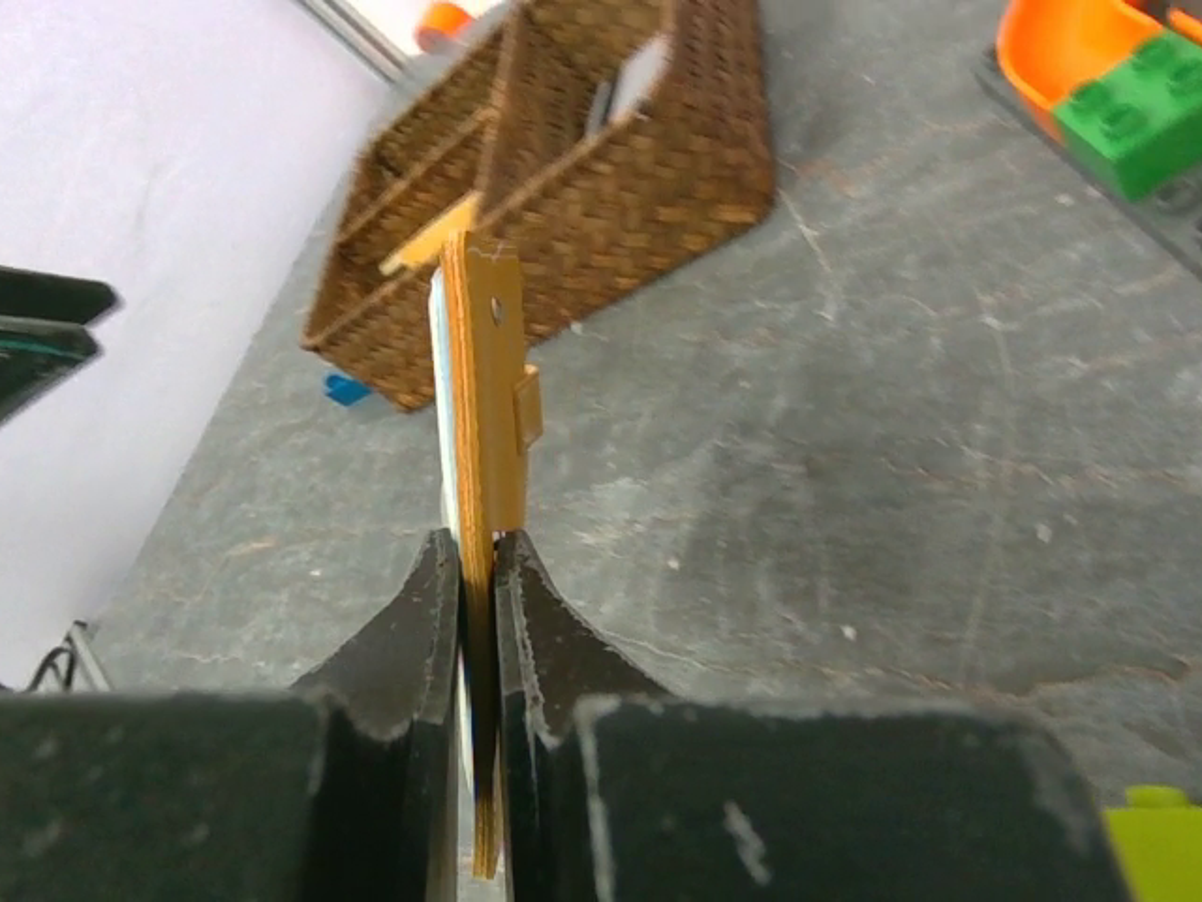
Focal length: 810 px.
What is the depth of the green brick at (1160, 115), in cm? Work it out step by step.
Real size ≈ 3.4 cm
Endpoints: (1125, 63), (1192, 164)
Apparent size = √((1192 - 1125)² + (164 - 63)²) = 121 px
Distance from the camera = focal length × real size / apparent size = 810 × 3.4 / 121 = 22.8 cm
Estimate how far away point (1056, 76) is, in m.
0.25
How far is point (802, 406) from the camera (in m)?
0.29
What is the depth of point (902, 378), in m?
0.26
